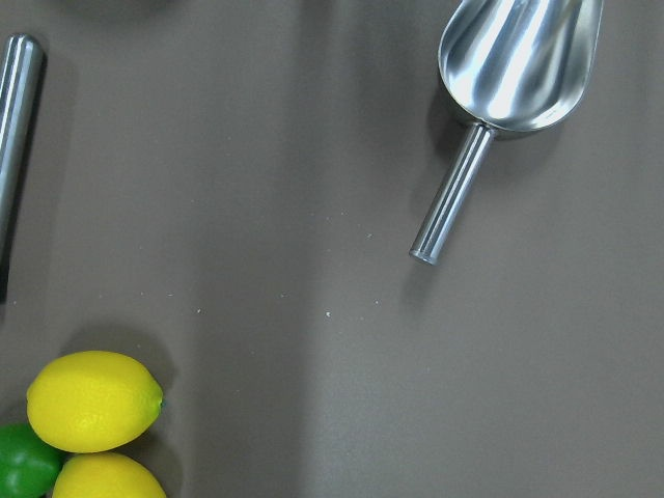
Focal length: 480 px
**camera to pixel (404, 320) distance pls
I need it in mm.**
350 mm

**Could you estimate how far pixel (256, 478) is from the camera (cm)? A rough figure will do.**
36 cm

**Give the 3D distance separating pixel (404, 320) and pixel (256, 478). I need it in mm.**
162 mm

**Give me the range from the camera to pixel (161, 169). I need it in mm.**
359 mm

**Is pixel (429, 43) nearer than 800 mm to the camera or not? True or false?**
true

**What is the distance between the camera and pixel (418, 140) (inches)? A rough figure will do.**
14 in

